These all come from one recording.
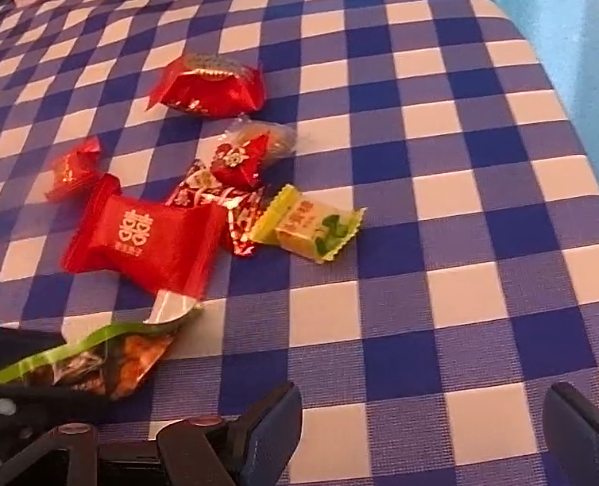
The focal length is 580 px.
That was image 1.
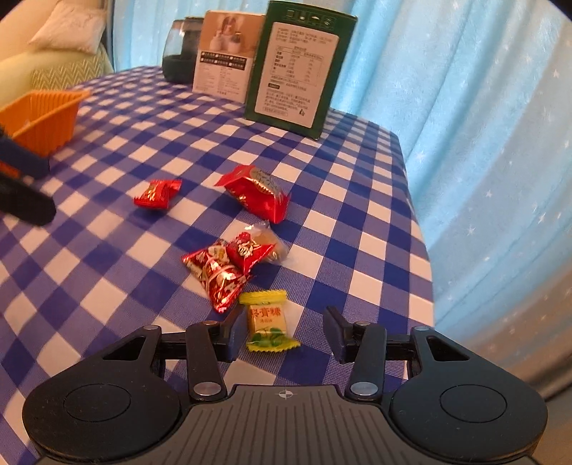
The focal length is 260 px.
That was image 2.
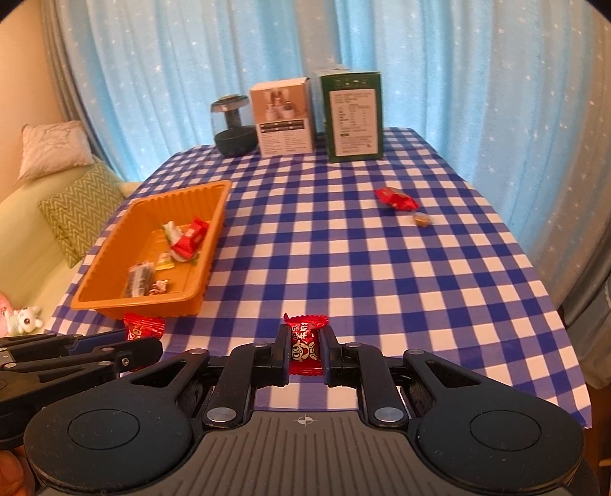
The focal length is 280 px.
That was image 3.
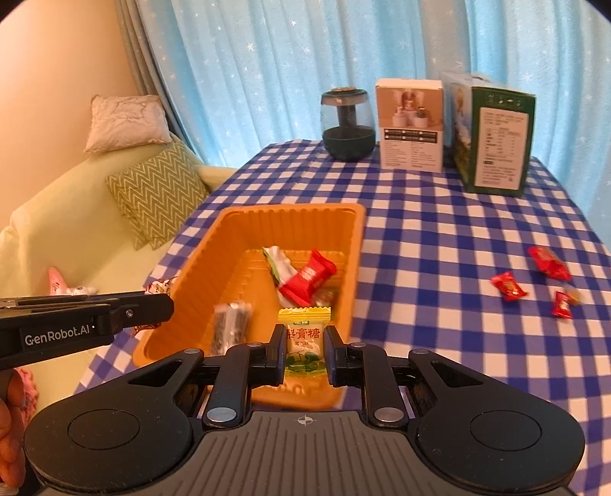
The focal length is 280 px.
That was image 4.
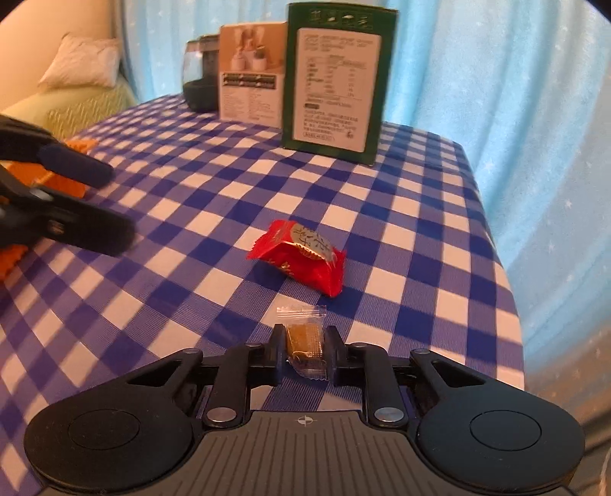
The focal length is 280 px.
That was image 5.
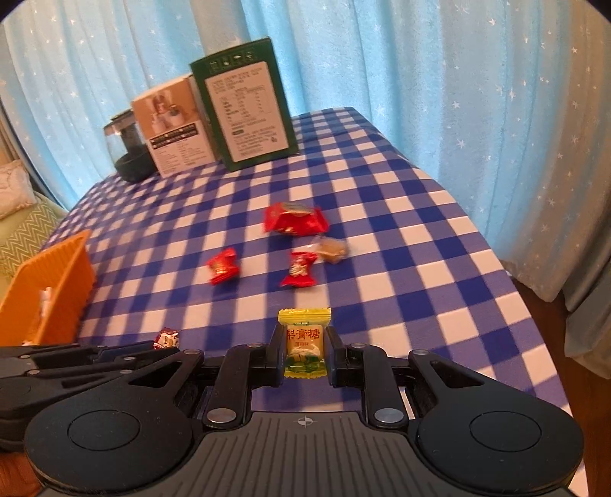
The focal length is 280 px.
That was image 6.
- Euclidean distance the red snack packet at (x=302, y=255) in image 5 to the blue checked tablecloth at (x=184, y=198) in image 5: 6.3 inches.
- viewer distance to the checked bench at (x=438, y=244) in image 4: 14.9 inches.
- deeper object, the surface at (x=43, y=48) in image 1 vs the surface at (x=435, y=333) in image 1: The surface at (x=43, y=48) in image 1.
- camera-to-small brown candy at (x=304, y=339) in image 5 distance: 5.3 inches.
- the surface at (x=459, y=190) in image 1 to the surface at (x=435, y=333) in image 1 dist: 3.0 inches.
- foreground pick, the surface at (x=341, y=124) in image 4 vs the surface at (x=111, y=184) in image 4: The surface at (x=341, y=124) in image 4.
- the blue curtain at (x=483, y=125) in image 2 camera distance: 17.5 inches.
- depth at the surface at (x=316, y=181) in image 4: 22.6 inches.
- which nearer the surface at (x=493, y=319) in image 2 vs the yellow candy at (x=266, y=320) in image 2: The yellow candy at (x=266, y=320) in image 2.
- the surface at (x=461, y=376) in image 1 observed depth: 8.0 inches.
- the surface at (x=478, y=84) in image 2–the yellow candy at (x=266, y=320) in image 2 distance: 26.5 inches.
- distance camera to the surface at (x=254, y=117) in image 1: 13.0 inches.
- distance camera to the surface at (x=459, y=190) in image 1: 10.2 inches.
